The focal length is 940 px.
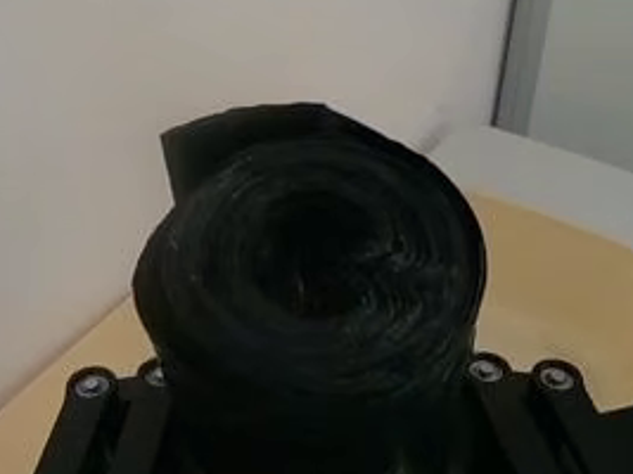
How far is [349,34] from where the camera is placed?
65.6 cm

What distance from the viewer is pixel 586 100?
0.985 metres

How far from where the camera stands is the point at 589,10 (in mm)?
948

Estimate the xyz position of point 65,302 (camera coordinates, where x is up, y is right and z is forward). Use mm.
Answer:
(-33, -128, 473)

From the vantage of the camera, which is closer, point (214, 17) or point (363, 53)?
point (214, 17)

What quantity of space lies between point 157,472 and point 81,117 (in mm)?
316

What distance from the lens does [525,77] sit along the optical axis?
3.289 feet

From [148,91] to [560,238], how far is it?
30.7 cm

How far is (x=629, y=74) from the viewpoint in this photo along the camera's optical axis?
956 mm

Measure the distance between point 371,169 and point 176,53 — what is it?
1.228 feet

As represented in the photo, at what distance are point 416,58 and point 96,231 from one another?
39.4 cm

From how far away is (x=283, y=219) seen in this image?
123 millimetres

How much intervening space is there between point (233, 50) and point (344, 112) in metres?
0.181

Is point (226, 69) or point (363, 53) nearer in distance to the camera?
point (226, 69)

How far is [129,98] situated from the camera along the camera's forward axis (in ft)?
1.507

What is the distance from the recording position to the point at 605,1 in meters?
0.938

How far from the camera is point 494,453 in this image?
0.147 meters

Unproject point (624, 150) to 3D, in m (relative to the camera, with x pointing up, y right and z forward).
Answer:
(0.091, 0.324, 0.990)

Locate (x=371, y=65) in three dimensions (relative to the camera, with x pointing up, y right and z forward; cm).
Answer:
(13.1, 4.1, 70.8)

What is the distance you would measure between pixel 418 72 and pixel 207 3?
344 mm
